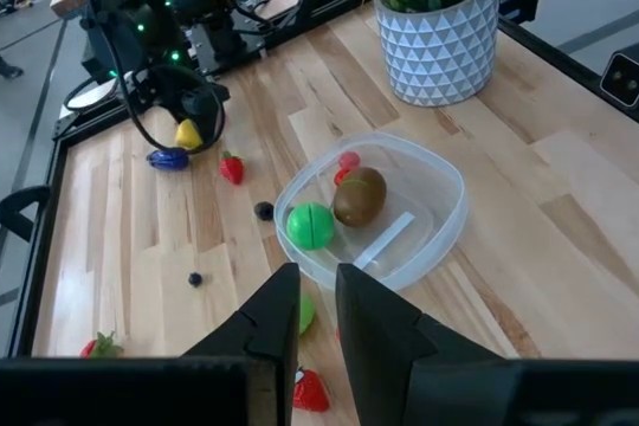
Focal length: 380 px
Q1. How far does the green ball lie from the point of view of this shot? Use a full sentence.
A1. The distance between the camera and the green ball comes out to 0.373 m.

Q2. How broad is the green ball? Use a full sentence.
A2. A gripper closing on the green ball needs an opening of about 0.048 m.

